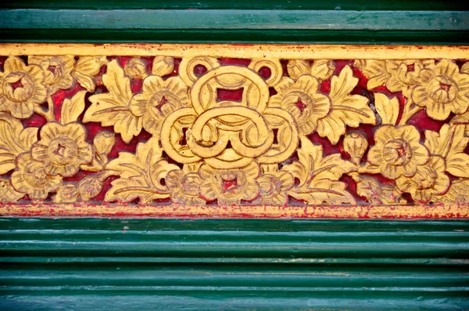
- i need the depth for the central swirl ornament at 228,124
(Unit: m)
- About 0.947 metres.
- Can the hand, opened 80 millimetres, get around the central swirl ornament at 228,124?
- No.
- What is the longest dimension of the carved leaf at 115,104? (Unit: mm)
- About 92 millimetres.
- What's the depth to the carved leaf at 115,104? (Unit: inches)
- About 37.5 inches.
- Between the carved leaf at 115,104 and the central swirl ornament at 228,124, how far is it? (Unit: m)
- About 0.137 metres.
